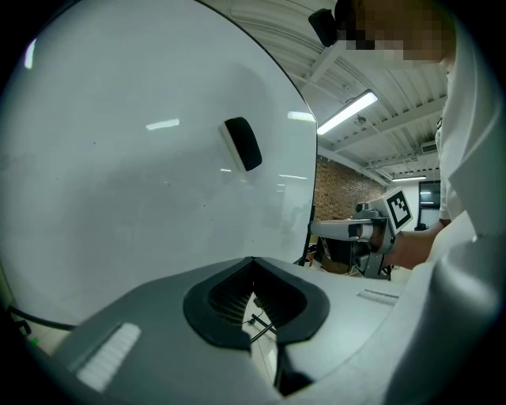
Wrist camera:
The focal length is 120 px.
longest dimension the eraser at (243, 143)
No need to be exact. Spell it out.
five inches

